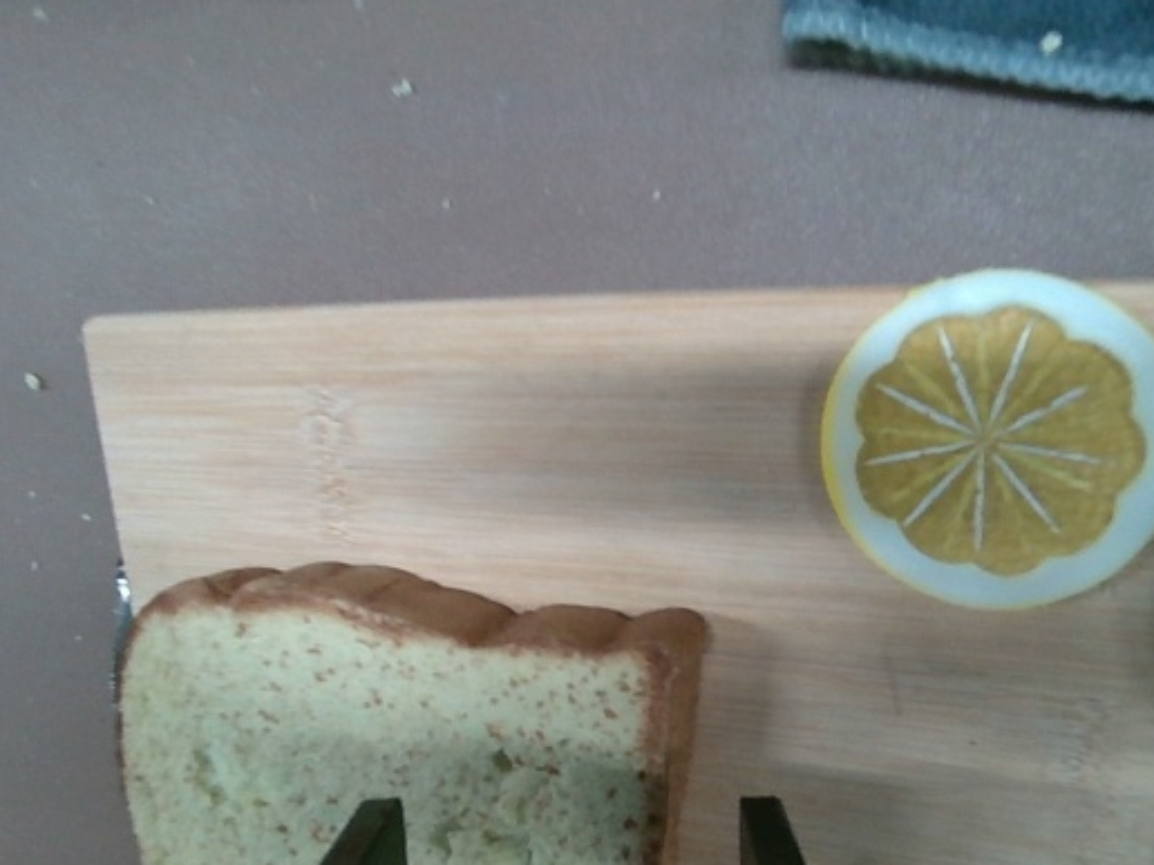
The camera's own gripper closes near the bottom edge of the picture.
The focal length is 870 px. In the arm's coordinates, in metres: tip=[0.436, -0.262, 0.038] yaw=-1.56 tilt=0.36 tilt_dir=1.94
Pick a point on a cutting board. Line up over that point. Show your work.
Cutting board: at (531, 452)
Where the gripper would land: (595, 797)
Gap right in the image: about -0.019 m
Gap up in the image: about 0.067 m
Image right, in the arm's axes = (cos(yaw), sin(yaw)) = (cos(-1.56), sin(-1.56)) = (0.011, -1.000)
Image up, in the arm's axes = (-sin(yaw), cos(yaw)) = (1.000, 0.011)
Move = gap right * image right + gap up * image up = -0.019 * (0.011, -1.000) + 0.067 * (1.000, 0.011) = (0.067, 0.020) m
Goal = tip + move = (0.436, -0.262) + (0.067, 0.020) = (0.503, -0.242) m
Distance to move = sqrt(0.067^2 + 0.020^2) = 0.070 m
Lined up to begin with (within 0.02 m)? 0.070 >= 0.02, so no
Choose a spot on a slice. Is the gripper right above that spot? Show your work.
Slice: at (298, 694)
Where the gripper would land: (595, 797)
Gap right in the image: about -0.073 m
Gap up in the image: about 0.012 m
Image right, in the arm's axes = (cos(yaw), sin(yaw)) = (cos(-1.56), sin(-1.56)) = (0.011, -1.000)
Image up, in the arm's axes = (-sin(yaw), cos(yaw)) = (1.000, 0.011)
Move = gap right * image right + gap up * image up = -0.073 * (0.011, -1.000) + 0.012 * (1.000, 0.011) = (0.011, 0.073) m
Goal = tip + move = (0.436, -0.262) + (0.011, 0.073) = (0.447, -0.189) m
Distance to move = sqrt(0.011^2 + 0.073^2) = 0.074 m
Lined up (within 0.02 m)? 0.074 >= 0.02, so no
